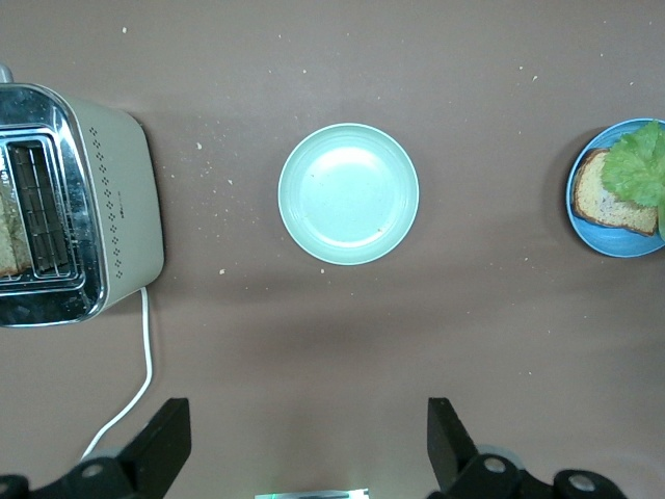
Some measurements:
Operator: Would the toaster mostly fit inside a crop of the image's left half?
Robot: Yes.
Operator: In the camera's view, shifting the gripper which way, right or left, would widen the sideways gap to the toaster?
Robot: Right.
